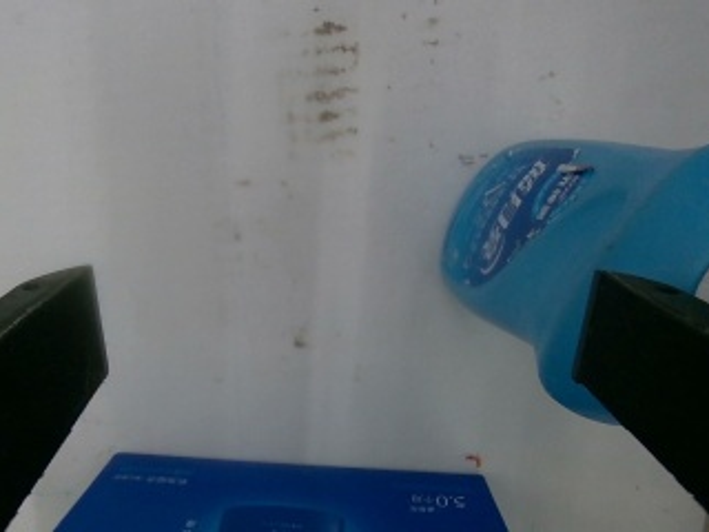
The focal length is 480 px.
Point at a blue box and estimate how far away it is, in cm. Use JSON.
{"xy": [153, 493], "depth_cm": 28.7}
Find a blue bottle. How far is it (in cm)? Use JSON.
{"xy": [574, 207], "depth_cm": 15.1}
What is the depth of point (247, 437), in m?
0.316
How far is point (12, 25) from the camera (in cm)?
27.2
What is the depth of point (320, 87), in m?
0.265
